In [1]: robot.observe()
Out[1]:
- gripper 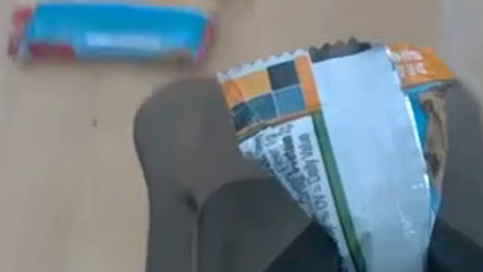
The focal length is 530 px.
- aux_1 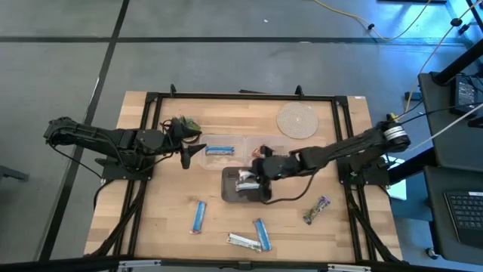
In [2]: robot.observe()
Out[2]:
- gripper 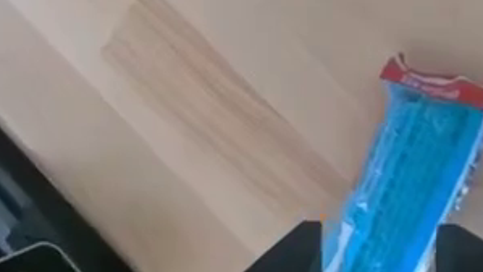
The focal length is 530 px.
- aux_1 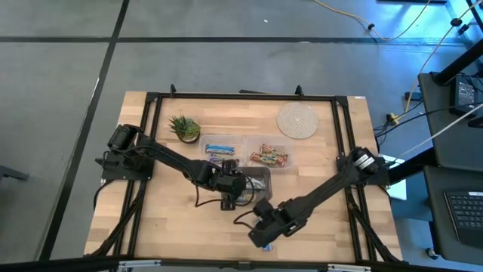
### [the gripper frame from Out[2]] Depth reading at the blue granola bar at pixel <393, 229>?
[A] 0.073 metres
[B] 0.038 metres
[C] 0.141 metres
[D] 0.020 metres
[C]

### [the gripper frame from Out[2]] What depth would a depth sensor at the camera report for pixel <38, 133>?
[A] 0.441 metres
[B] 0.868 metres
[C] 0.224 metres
[C]

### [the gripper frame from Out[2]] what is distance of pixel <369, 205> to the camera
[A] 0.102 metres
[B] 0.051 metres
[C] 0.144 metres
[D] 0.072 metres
[C]

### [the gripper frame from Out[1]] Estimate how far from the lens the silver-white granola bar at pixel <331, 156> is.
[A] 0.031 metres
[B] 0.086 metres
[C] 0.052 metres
[B]

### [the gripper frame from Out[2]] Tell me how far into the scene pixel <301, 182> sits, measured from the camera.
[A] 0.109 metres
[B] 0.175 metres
[B]

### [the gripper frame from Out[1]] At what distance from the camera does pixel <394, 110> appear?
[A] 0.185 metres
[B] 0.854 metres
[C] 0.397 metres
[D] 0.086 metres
[D]

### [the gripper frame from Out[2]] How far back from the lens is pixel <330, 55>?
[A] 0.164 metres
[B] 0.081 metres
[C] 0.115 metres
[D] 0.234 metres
[A]

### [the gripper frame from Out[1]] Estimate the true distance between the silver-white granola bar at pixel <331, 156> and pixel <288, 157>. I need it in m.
0.008 metres

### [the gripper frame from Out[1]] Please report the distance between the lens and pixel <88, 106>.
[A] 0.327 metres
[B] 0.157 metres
[A]

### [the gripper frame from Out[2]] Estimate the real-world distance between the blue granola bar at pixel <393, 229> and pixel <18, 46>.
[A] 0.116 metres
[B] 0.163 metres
[B]

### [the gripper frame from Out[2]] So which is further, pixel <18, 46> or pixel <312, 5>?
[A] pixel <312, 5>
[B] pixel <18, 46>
[B]

